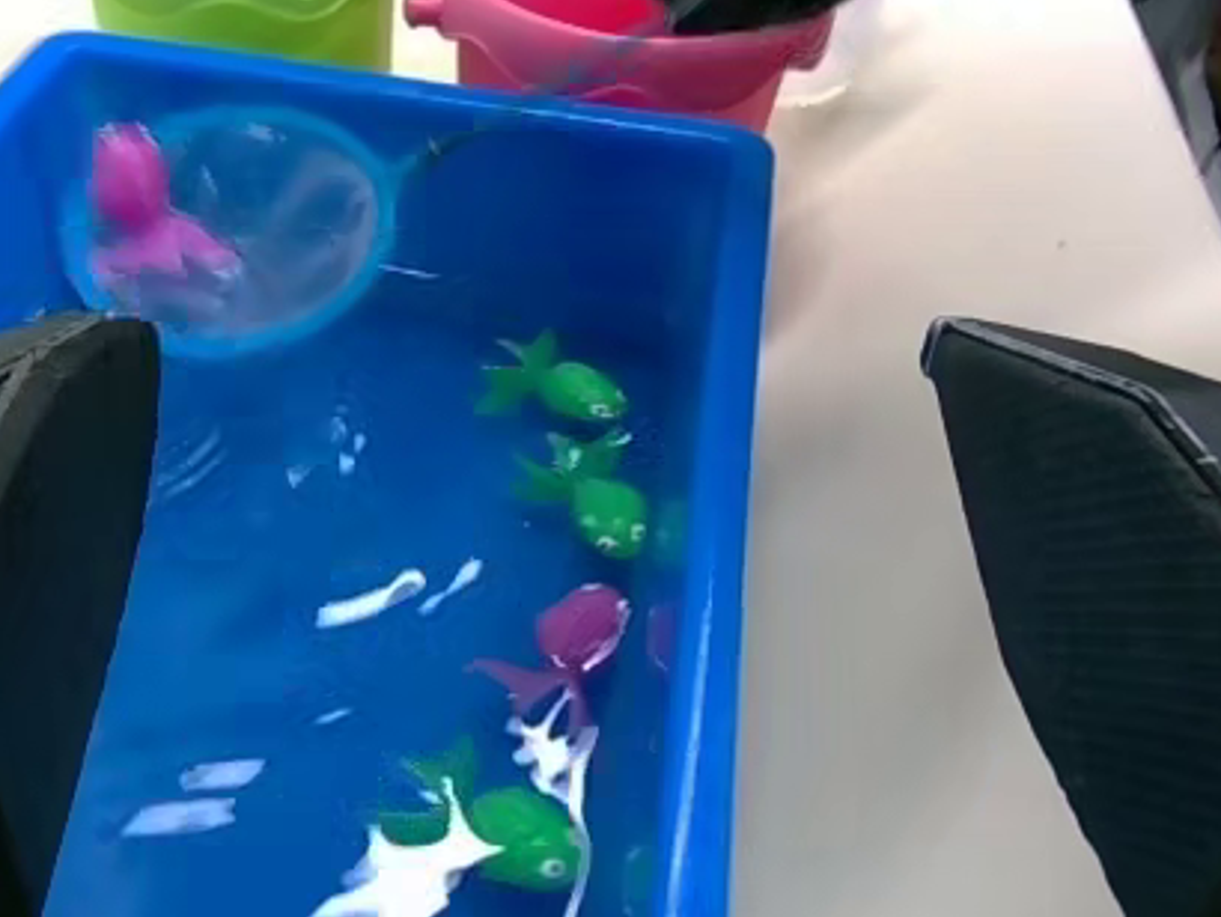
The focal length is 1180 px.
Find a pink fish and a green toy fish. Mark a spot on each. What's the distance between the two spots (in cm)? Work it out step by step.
Pink fish: at (576, 632), depth ≈ 23.8 cm
Green toy fish: at (609, 513), depth ≈ 25.7 cm
Gap in the image plane ≈ 2.4 cm
Depth gap = 25.7 − 23.8 = 1.9 cm
Distance = √(gap in the image plane² + depth gap²) = √(2.4² + 1.9²) = 3.1 cm
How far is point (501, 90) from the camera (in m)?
0.288
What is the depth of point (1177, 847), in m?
0.067
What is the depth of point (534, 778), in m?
0.218
